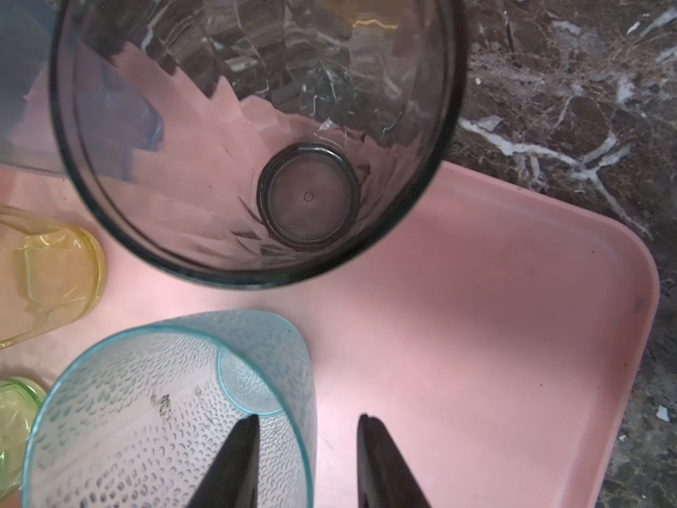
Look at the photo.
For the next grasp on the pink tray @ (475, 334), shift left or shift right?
Right
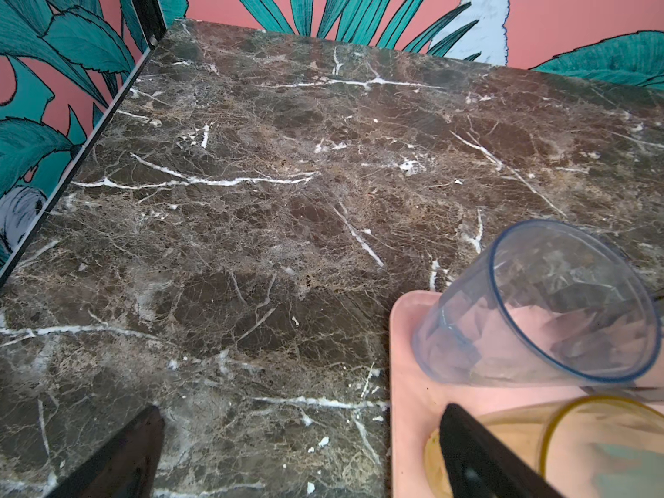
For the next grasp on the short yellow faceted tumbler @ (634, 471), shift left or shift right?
Right
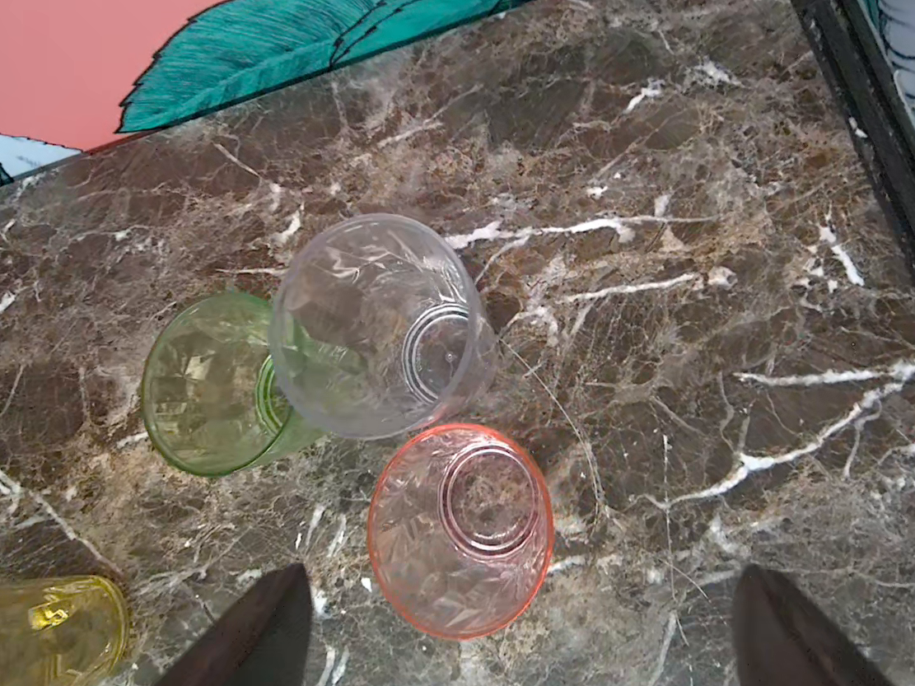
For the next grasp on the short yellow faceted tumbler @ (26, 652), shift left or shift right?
Left
